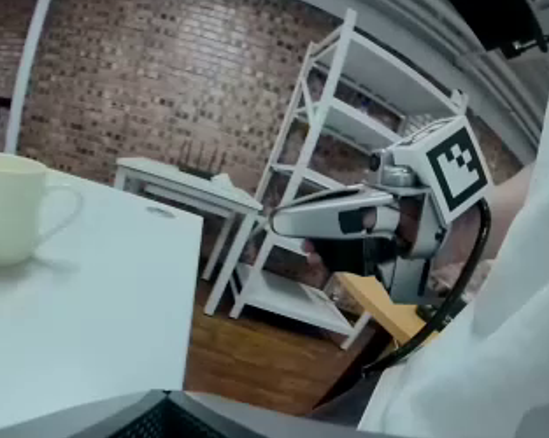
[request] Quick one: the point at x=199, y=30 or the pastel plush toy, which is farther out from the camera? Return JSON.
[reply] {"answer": null}
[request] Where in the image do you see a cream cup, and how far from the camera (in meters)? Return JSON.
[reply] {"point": [4, 209], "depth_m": 0.13}
